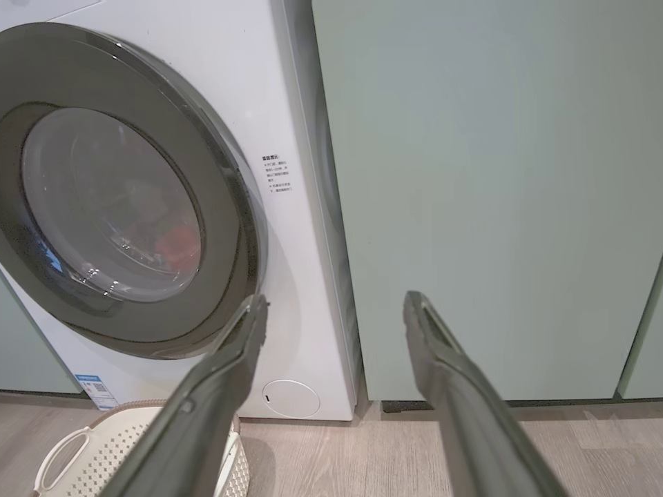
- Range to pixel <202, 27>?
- 36.6 centimetres.
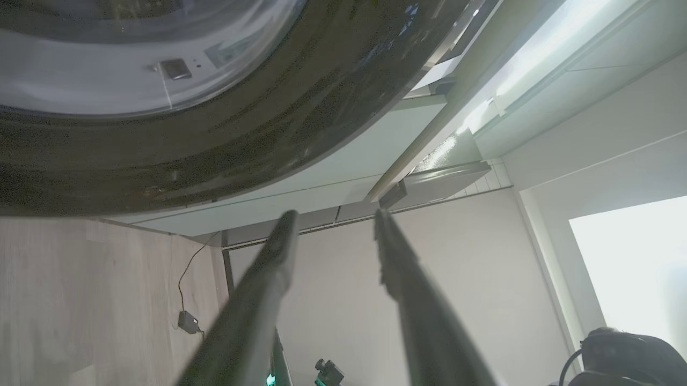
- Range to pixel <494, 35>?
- 33.3 centimetres.
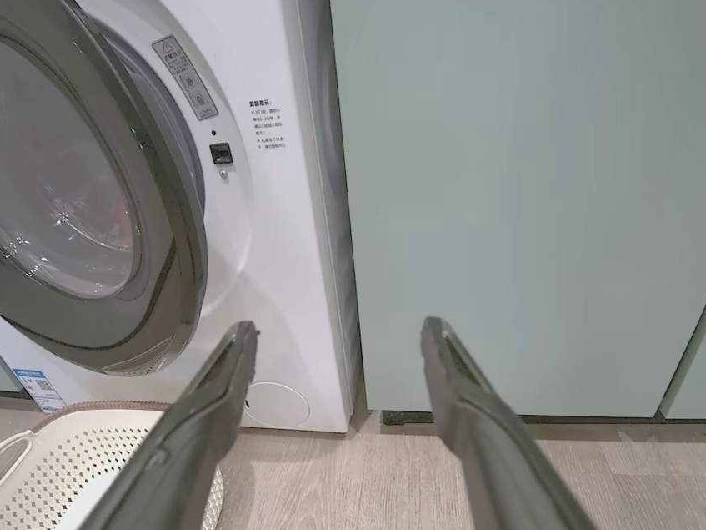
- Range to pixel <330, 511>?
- 57.4 centimetres.
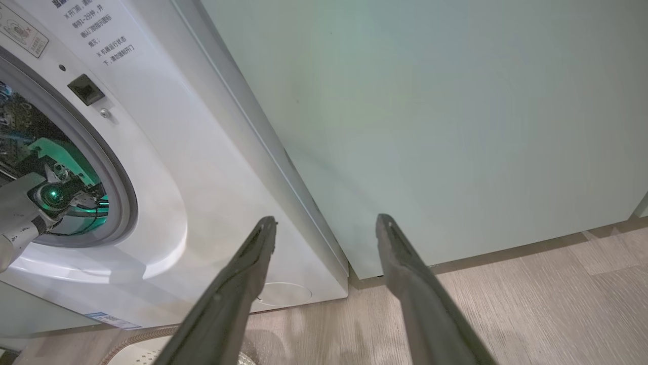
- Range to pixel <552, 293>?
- 38.1 centimetres.
